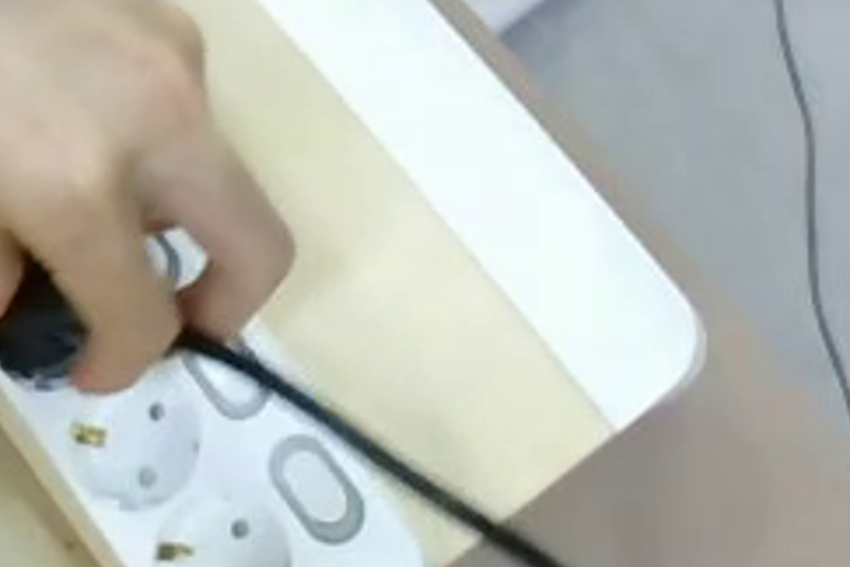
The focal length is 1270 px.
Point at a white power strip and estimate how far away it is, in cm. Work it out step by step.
Pixel: (257, 537)
Endpoints: (106, 544), (287, 406)
Size in pixels = √((287 - 106)² + (544 - 406)²) = 228 px
Real size ≈ 6.3 cm
Depth = focal length · real size / size in pixels = 1270 · 6.3 / 228 = 35.1 cm
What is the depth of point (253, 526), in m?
0.34
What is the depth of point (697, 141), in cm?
128.5
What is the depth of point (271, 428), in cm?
34.1
